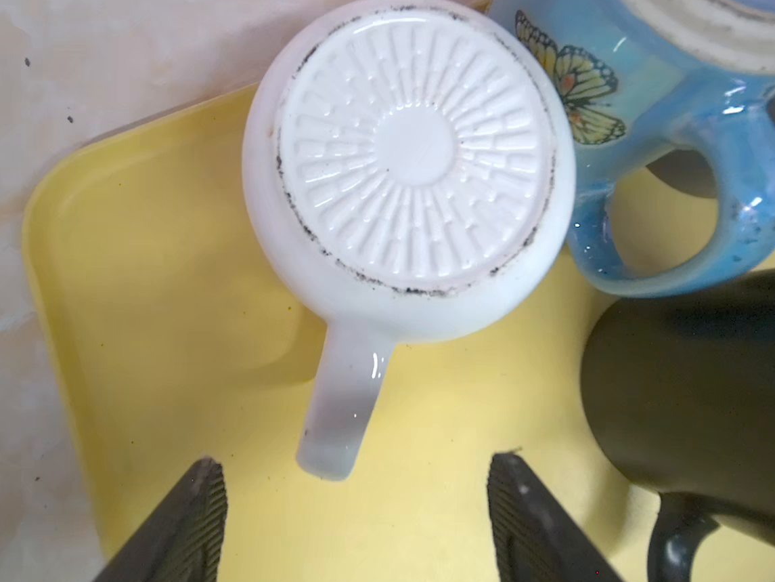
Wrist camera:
Always grabbing the leftmost remaining item in view, which of the white mug at x=411, y=166 or the blue mug at x=681, y=53 gets picked second?
The blue mug
Hauling the white mug at x=411, y=166 over to the blue mug at x=681, y=53, which side of the white mug at x=411, y=166 is the leading side, right or left?
Right
If the image is revealed gradually from the bottom up, which of the blue mug at x=681, y=53 or the white mug at x=411, y=166 appears last?
The blue mug
